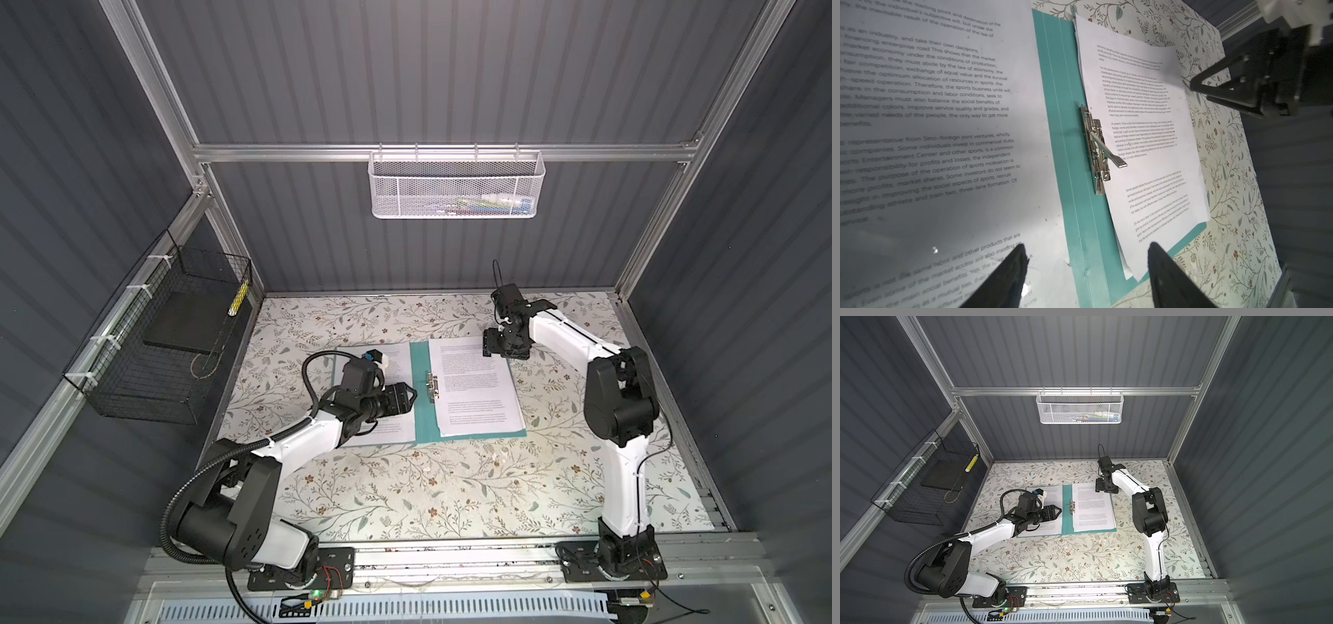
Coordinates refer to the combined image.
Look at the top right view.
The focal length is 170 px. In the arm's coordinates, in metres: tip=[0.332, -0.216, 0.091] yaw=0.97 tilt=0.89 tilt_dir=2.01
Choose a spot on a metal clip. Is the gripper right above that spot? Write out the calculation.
Metal clip: at (1097, 149)
Going straight down, the gripper lands at: (1041, 236)
Offset right in the picture ≈ 0.057 m
Offset up in the picture ≈ 0.083 m
Picture right, in the arm's axes = (cos(yaw), sin(yaw)) = (cos(0.97), sin(0.97)) = (0.565, 0.825)
Picture up, in the arm's axes = (-sin(yaw), cos(yaw)) = (-0.825, 0.565)
Move = offset right × picture right + offset up × picture up = 0.057 × (0.565, 0.825) + 0.083 × (-0.825, 0.565) = (-0.036, 0.094) m
Target = tip + move = (0.332, -0.216) + (-0.036, 0.094) = (0.296, -0.122) m
Distance to move = √((-0.036)² + 0.094²) = 0.101 m
Lined up (within 0.02 m)? 0.101 ≥ 0.02, so no
